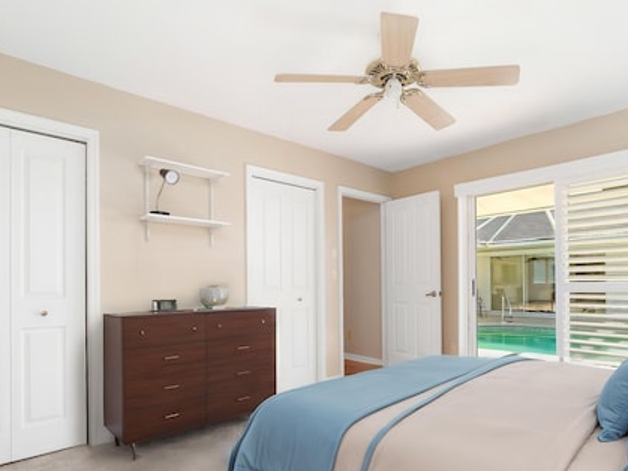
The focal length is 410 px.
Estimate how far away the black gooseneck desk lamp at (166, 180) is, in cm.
318.6
